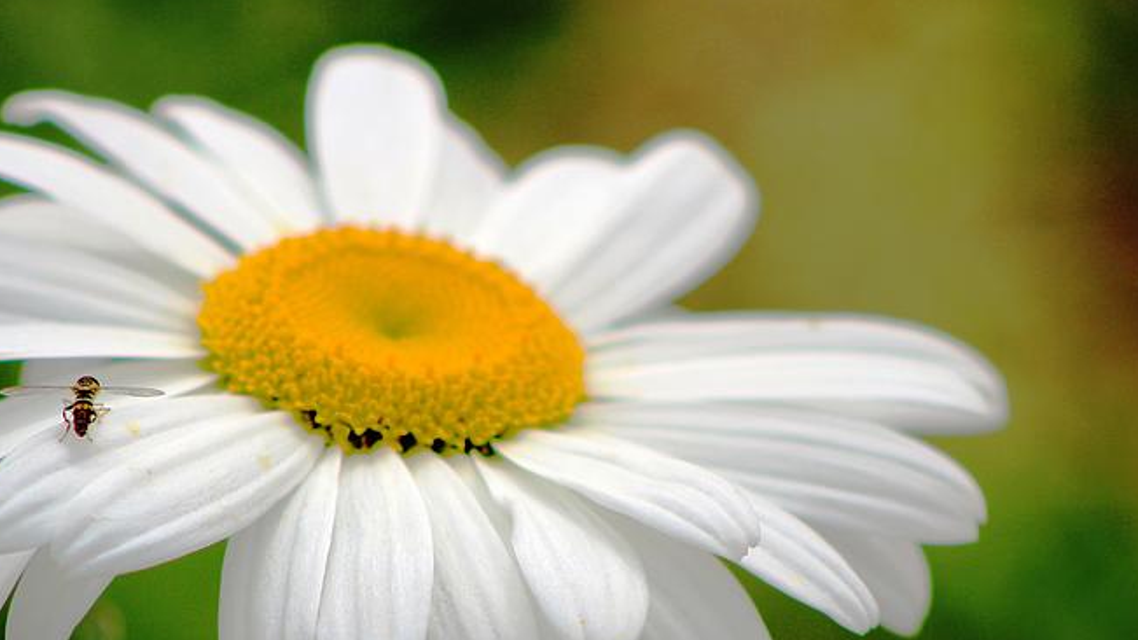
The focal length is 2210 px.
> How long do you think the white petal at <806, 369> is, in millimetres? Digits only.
29
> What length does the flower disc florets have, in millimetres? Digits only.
26
